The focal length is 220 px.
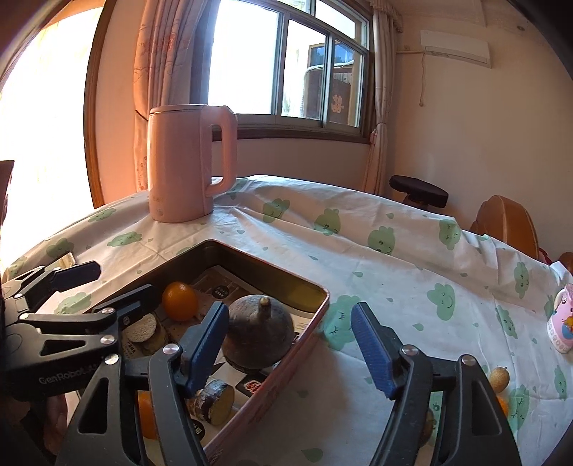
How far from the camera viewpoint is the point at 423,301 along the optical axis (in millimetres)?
230

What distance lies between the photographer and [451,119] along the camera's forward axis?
4.931 feet

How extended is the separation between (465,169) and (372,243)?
2246 mm

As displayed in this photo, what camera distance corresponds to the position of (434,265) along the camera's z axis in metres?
0.28

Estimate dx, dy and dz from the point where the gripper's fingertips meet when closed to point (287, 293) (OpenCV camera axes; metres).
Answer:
(-0.003, 0.009, 0.080)

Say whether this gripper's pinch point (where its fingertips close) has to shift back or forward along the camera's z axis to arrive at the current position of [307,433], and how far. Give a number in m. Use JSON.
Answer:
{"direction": "back", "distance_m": 0.019}

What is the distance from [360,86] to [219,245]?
2.29 meters

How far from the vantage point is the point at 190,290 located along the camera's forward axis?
0.19 m

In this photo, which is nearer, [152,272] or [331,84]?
[152,272]

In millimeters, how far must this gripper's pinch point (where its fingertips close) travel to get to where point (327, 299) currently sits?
47

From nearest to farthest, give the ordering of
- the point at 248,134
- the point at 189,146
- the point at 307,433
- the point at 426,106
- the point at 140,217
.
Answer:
the point at 307,433 → the point at 189,146 → the point at 140,217 → the point at 248,134 → the point at 426,106

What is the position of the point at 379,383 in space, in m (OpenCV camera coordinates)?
(0.036, 0.054, 0.070)

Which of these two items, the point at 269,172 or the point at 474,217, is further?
the point at 474,217

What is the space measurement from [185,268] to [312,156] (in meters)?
1.56

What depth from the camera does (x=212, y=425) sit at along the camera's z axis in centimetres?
10.7

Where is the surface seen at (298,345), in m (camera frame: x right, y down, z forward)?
(0.006, 0.064, 0.133)

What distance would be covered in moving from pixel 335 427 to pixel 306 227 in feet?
0.92

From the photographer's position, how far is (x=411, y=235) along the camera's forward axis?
306 millimetres

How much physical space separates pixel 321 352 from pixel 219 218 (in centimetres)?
29.5

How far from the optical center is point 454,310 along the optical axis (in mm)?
212

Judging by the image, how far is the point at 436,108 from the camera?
1.57m

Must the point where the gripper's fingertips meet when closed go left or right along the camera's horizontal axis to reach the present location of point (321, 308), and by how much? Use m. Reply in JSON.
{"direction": "right", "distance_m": 0.023}

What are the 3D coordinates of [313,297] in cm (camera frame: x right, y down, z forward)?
(2.2, 4.4, 19.1)

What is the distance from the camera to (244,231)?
34.6 cm

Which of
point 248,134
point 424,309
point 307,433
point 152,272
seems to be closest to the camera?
point 307,433

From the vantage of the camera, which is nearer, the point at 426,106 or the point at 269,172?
the point at 269,172

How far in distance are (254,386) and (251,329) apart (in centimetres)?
6.3
